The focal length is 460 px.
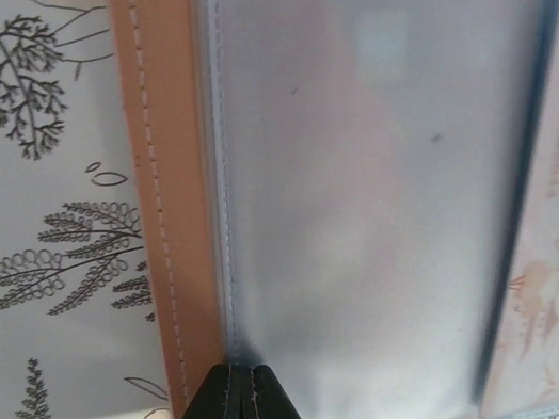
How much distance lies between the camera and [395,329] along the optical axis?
0.337ft

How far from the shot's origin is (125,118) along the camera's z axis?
0.264 feet

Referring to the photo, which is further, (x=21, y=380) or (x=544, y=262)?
(x=544, y=262)

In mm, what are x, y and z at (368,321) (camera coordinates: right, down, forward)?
(19, 24, 100)

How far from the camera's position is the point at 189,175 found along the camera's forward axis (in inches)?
3.13

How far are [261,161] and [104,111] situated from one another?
1.16 inches

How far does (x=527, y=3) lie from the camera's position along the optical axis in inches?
3.55

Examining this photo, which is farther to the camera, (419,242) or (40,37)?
(419,242)

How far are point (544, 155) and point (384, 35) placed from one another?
0.04m

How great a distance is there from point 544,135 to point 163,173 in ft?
0.25

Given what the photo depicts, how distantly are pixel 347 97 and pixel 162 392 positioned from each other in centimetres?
7.1

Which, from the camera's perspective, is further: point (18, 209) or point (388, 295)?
point (388, 295)

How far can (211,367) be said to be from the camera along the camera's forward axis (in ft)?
0.29

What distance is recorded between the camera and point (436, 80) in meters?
0.09

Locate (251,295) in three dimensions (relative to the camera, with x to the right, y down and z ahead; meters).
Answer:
(-0.006, 0.017, 0.093)

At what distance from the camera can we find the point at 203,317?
88 mm

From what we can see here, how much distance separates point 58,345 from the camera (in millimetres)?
87

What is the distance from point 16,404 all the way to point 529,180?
115mm

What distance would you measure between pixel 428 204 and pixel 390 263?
14 millimetres

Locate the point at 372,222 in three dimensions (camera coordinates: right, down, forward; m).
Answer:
(0.018, 0.003, 0.094)

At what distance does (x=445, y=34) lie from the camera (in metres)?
0.09
